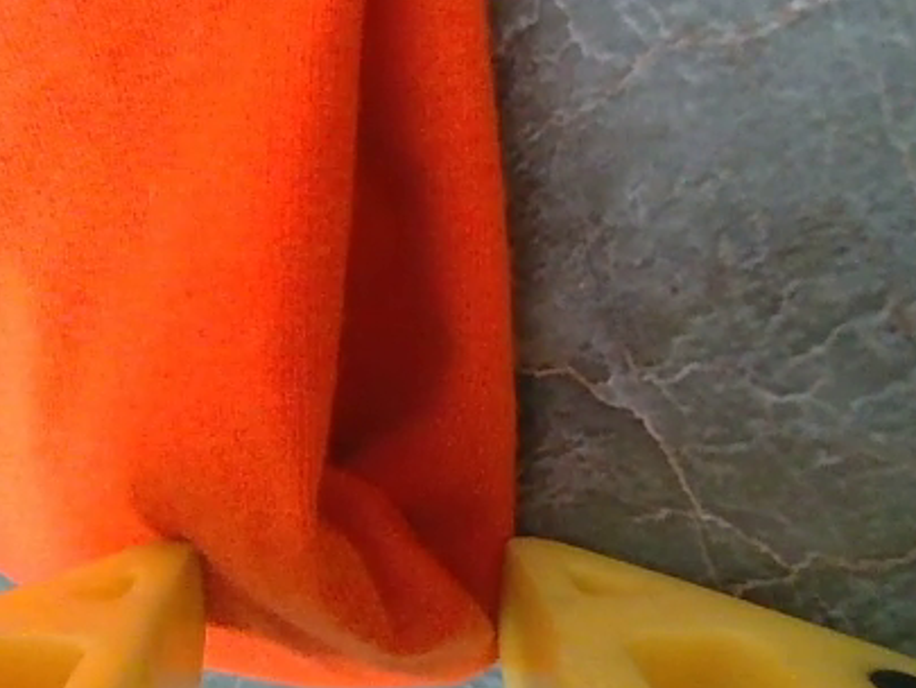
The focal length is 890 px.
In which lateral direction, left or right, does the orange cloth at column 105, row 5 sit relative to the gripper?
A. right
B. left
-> B. left
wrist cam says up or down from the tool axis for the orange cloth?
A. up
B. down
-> A. up
